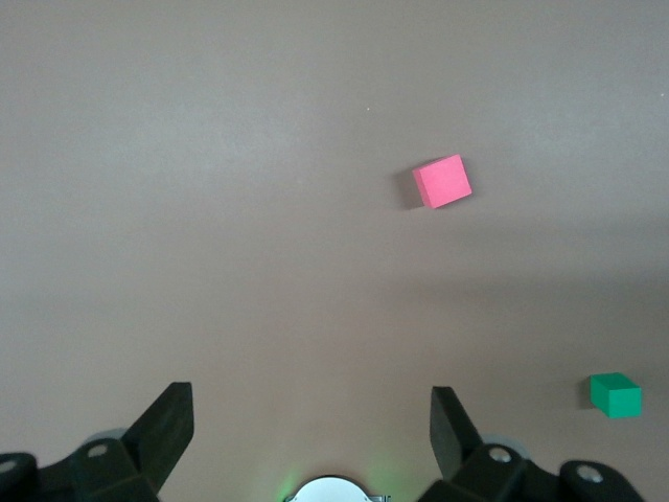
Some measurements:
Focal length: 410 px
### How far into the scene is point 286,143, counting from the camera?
About 24.5 inches

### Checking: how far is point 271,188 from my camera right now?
About 25.0 inches

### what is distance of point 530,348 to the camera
About 26.6 inches

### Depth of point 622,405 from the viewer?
About 25.2 inches

